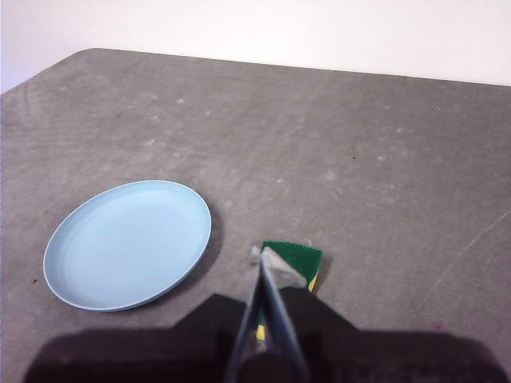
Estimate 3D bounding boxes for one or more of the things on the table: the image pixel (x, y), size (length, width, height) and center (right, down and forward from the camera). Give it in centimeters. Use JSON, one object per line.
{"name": "light blue plate", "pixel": [127, 246], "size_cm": [19.2, 17.8, 2.8], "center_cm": [-15.5, 6.1, 45.5]}

